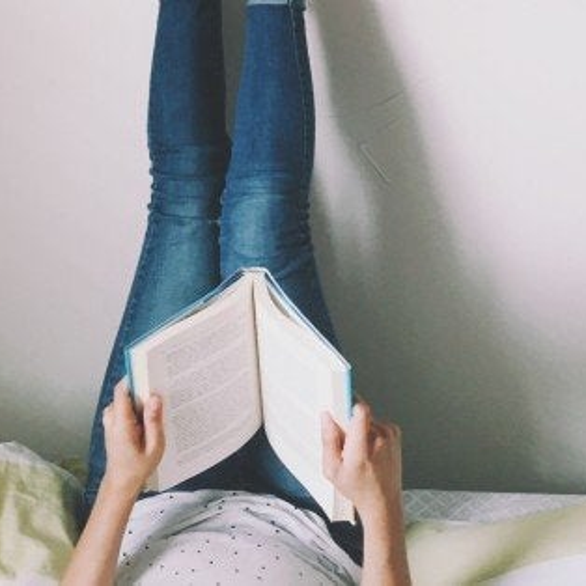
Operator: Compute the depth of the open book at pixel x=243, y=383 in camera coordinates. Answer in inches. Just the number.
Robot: 66.1
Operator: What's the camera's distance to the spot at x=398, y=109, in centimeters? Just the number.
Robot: 189.4
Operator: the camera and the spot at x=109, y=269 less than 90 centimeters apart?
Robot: Nope
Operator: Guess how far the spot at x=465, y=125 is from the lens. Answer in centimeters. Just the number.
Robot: 189.5
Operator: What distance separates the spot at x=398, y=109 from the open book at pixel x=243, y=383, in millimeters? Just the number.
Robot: 405
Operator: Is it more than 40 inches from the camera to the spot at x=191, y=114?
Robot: Yep
